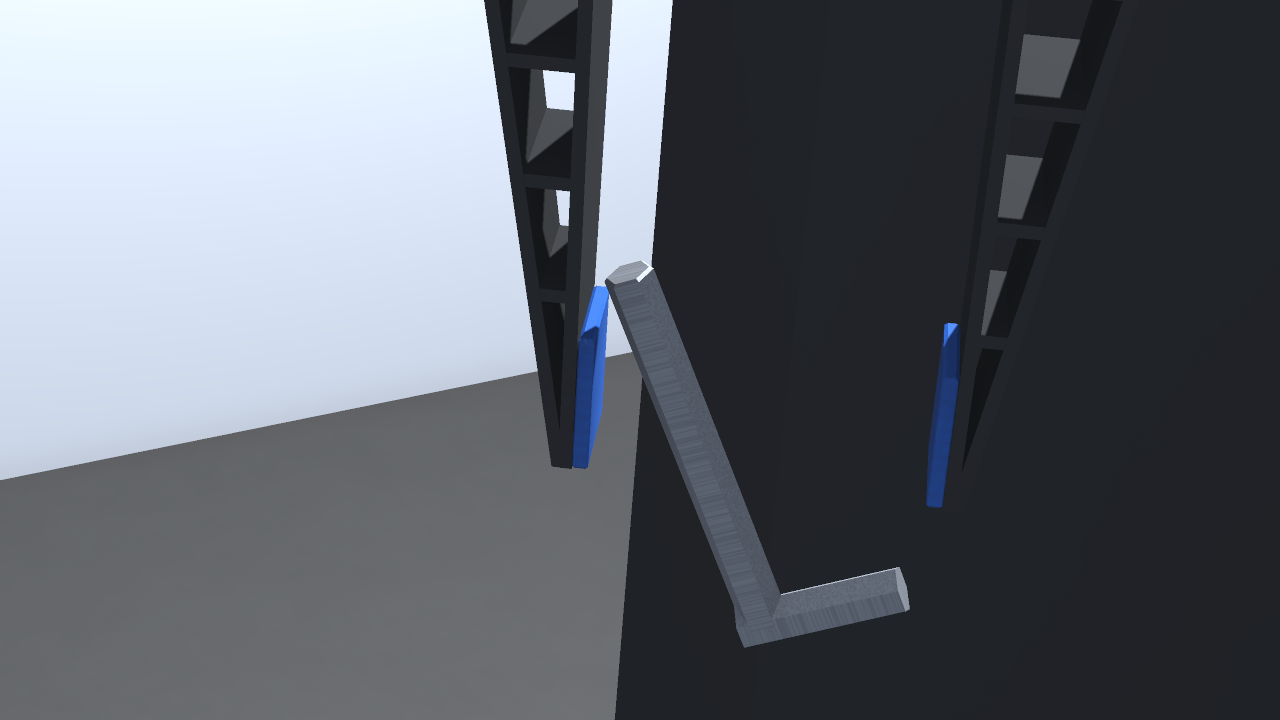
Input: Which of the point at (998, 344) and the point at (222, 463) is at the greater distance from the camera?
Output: point at (222, 463)
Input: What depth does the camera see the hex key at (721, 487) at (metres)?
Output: 0.40
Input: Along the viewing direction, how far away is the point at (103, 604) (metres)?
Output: 2.38
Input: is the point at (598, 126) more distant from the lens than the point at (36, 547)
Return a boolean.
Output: False
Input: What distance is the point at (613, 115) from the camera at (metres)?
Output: 2.72
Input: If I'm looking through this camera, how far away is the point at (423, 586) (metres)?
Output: 2.45
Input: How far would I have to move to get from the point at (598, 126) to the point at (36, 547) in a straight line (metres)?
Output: 2.16
